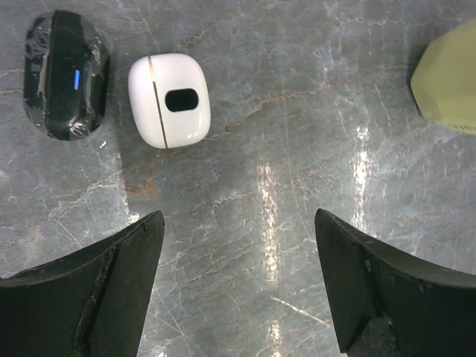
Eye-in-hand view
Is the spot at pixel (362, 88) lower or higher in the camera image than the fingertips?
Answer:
Higher.
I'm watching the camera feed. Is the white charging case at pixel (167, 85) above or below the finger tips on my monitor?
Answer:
Above.
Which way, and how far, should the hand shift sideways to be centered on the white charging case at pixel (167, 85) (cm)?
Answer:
4.0 centimeters to the left.
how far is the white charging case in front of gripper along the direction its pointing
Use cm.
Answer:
6.3 centimeters.
